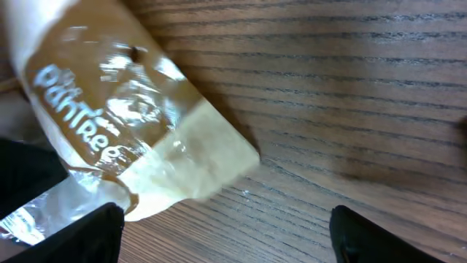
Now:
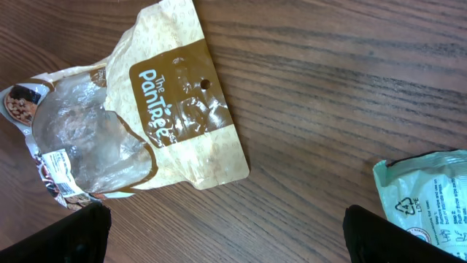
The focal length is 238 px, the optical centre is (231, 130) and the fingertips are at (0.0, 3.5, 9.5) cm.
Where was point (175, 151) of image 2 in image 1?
[143, 169]
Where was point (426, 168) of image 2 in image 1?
out of view
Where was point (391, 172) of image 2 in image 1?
out of view
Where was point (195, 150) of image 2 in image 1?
[168, 158]
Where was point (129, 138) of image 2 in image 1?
[76, 175]
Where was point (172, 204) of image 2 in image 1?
[168, 232]
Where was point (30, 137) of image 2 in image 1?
out of view
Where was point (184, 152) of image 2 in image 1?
[156, 165]
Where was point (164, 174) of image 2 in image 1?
[149, 200]
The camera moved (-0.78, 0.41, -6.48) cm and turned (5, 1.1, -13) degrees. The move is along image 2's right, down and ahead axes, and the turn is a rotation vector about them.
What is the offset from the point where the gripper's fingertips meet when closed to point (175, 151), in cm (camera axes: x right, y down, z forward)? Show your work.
Same point in image 1: (143, 169)
Lens distortion: small
Corrected for the turn = (143, 169) rotated by (-5, -1.1, 13) degrees = (127, 169)
Shift in x = 127 - 175 = -48 px
Pixels from centre = 127 - 231 = -104 px
Depth = (focal length * move right - pixels from centre * move ahead) / shift = (238 * (-0.78) - (-104) * (-6.48)) / (-48) = (-185.64 - 673.92) / (-48) = -859.56 / (-48) = 17.9 cm
Right of the camera = (x - centre x) * depth / focal length = (175 - 231) * 17.9 / 238 = -4.2 cm
Down from the camera = (y - centre y) * depth / focal length = (151 - 130) * 17.9 / 238 = 1.6 cm
Offset = (right, down, depth) - fingertips = (-4.2, 1.6, 17.9) - (0.0, 3.5, 9.5) = (-4.2, -1.9, 8.4) cm
Between the fingers? no
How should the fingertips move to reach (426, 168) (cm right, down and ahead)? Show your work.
Same point in image 1: out of view, so can't triangulate
Depth ≈ 13.2 cm
Right of the camera ≈ 11.0 cm
Down from the camera ≈ 2.1 cm
Offset = (right, down, depth) - fingertips = (11.0, 2.1, 13.2) - (0.0, 3.5, 9.5) = (11.0, -1.4, 3.7) cm
Between the fingers? no
